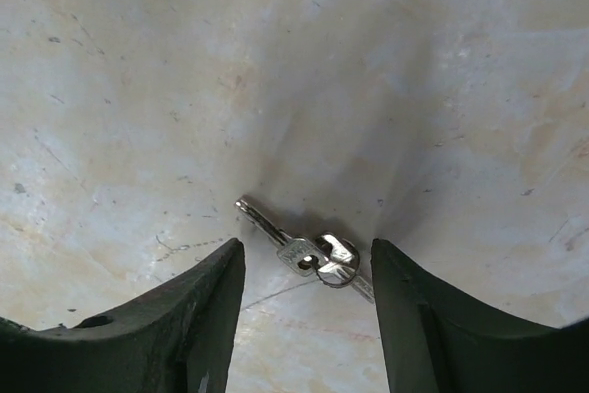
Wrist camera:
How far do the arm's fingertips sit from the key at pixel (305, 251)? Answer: 0.003 m
